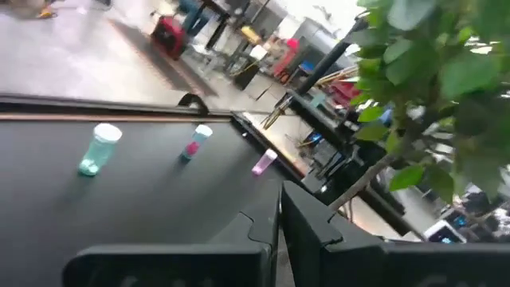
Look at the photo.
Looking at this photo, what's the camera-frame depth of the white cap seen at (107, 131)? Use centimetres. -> 31.7cm
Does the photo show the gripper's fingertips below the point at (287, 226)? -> no
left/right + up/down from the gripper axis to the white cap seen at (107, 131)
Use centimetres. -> 19.7cm left / 3.7cm down
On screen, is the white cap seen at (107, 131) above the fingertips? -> yes
